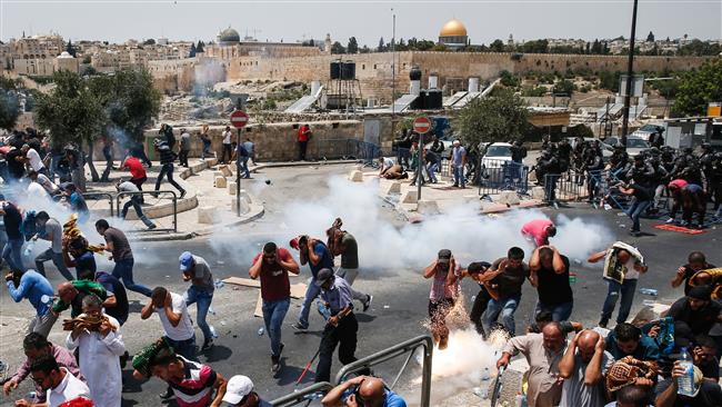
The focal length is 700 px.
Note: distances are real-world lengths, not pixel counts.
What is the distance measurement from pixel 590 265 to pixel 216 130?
15.6 m

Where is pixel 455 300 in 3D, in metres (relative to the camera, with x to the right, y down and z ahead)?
(1.08, 1.10, 7.95)

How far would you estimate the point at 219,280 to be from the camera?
10602mm

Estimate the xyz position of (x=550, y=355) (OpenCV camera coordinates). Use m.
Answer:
(1.45, 1.16, 5.35)

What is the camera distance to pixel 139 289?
8.84m

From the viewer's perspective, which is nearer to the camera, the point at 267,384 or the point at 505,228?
the point at 267,384

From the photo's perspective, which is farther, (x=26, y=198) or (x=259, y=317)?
(x=26, y=198)

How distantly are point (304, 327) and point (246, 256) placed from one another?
3781 mm

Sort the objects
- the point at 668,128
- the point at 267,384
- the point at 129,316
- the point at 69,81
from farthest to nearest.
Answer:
1. the point at 668,128
2. the point at 69,81
3. the point at 129,316
4. the point at 267,384

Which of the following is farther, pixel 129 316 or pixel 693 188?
pixel 693 188

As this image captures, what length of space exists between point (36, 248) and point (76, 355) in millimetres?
6387

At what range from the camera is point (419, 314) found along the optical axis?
9289mm

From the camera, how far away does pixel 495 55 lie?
78438 mm

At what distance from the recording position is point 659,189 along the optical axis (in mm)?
16000

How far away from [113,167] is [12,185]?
5.93 metres

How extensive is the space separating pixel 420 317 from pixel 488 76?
7291 centimetres

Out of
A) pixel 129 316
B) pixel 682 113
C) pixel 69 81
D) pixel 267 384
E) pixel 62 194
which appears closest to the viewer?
pixel 267 384

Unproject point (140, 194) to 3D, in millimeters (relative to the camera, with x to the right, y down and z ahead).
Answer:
(-4087, -175, 12977)

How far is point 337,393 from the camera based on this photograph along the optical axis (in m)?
4.66

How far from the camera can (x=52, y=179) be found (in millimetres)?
16281

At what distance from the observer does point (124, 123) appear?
740 inches

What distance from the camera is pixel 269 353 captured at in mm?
7871

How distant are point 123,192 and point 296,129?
1273 centimetres
